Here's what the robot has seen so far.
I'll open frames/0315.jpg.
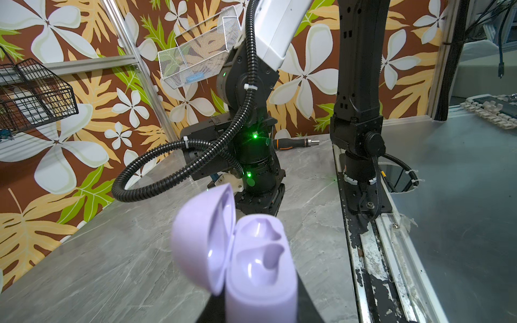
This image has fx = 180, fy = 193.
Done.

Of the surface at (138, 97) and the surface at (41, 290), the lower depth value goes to the surface at (41, 290).
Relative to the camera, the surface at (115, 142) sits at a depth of 66.7 centimetres.
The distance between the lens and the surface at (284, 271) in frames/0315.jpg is 6.0 centimetres.
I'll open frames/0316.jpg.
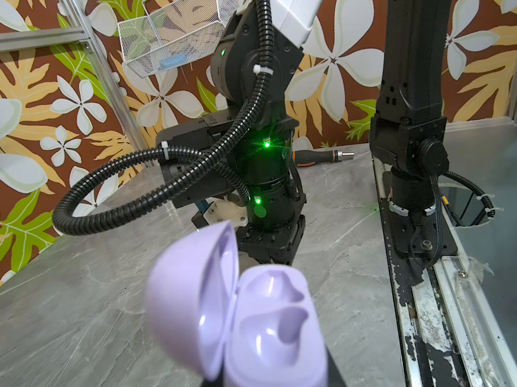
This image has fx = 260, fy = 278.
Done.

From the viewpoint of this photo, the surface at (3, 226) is 57.6 centimetres away.
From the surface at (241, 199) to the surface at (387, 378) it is 21.0 centimetres.
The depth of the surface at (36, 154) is 63.4 centimetres.
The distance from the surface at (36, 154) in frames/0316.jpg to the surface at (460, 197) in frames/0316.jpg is 87.7 centimetres.
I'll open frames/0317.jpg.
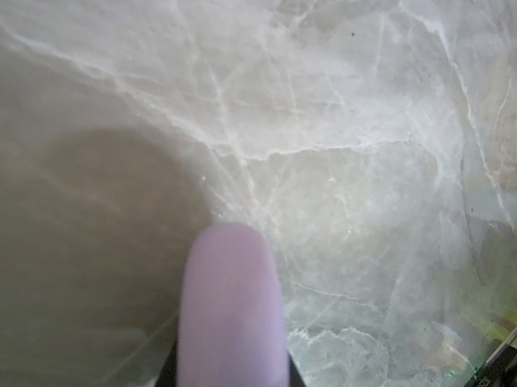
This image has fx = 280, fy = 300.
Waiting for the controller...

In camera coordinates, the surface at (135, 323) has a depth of 8.5 centimetres.
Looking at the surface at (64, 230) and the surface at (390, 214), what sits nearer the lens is the surface at (64, 230).
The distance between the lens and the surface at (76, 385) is 7.8 centimetres.
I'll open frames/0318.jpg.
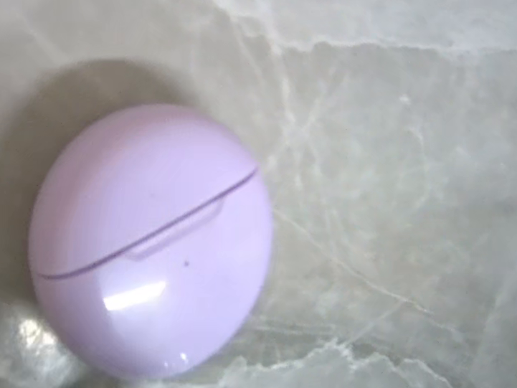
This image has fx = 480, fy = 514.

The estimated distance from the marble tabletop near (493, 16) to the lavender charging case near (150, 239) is 13.3 centimetres.
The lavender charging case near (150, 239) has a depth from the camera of 8.0 centimetres.
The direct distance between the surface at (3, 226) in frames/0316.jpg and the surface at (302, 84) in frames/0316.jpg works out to 72.9 centimetres.
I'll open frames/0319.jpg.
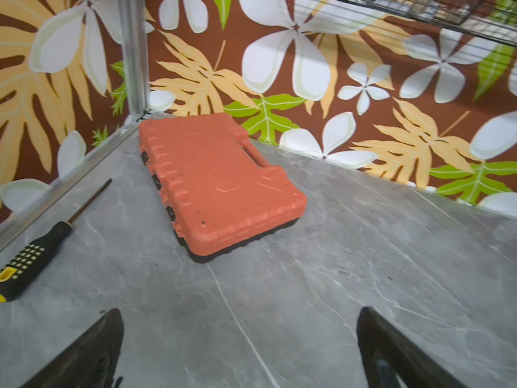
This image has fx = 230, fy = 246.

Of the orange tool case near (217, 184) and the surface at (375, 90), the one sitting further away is the surface at (375, 90).
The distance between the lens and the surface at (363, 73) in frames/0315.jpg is 27.1 centimetres.
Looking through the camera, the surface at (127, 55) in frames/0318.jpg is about 9.4 centimetres away.
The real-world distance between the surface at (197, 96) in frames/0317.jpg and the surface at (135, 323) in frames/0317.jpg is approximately 6.8 centimetres.
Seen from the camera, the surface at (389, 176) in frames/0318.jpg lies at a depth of 15.5 centimetres.
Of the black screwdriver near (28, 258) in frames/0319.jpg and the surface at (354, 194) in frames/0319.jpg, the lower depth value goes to the black screwdriver near (28, 258) in frames/0319.jpg.
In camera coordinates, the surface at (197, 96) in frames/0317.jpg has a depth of 8.1 centimetres.
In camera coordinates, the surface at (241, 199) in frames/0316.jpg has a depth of 26.7 centimetres.
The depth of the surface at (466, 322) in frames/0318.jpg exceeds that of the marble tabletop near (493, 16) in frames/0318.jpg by 2.6 centimetres.
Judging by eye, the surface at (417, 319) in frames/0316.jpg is 28.1 centimetres from the camera.
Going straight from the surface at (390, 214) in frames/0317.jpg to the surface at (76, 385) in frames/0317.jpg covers 15.3 centimetres.
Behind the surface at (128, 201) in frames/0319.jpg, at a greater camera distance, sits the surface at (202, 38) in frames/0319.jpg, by 13.2 centimetres.
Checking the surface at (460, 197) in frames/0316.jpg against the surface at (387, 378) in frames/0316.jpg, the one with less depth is the surface at (387, 378) in frames/0316.jpg.
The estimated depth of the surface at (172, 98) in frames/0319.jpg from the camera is 56.0 centimetres.
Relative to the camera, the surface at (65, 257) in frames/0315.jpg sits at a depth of 43.9 centimetres.
